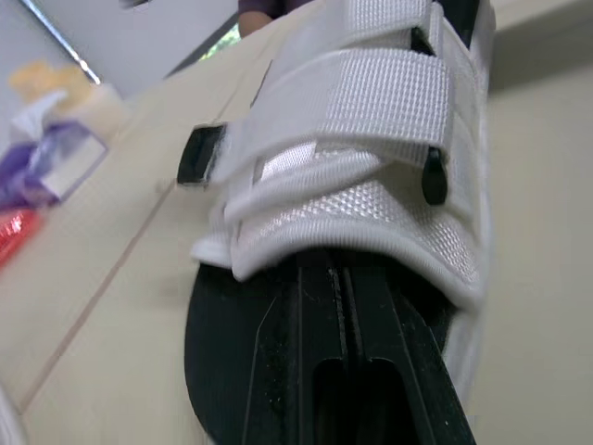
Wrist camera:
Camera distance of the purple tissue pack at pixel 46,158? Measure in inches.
It's about 14.7 inches away.
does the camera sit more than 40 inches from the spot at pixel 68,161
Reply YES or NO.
NO.
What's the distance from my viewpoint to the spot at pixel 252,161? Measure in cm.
I'd say 9.3 centimetres.
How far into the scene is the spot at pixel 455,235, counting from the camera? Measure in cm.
Estimated at 8.1 centimetres.
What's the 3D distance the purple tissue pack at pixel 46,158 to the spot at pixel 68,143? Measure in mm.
It comes to 29 millimetres.
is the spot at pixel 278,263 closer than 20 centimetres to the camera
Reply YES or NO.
YES.
